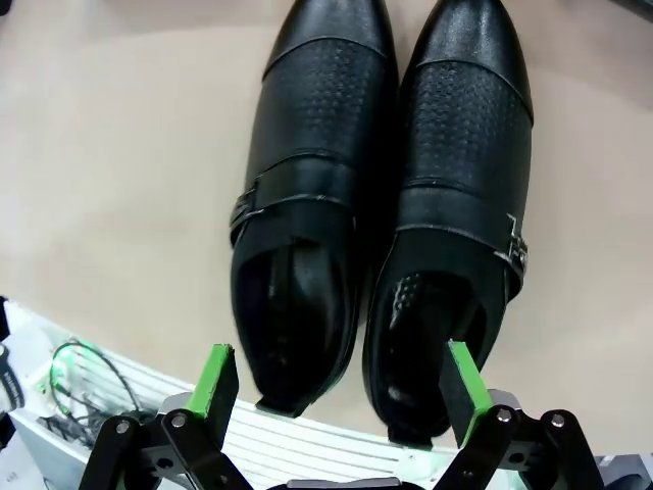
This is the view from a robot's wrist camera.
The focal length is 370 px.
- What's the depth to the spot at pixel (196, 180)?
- Looks like 25.7 cm.
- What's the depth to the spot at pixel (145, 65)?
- Looks like 24.0 cm.
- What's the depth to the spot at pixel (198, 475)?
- Looks like 7.4 cm.
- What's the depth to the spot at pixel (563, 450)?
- Looks like 8.1 cm.
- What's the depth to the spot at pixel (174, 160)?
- Looks like 25.6 cm.
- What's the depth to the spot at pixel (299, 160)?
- Looks like 16.1 cm.
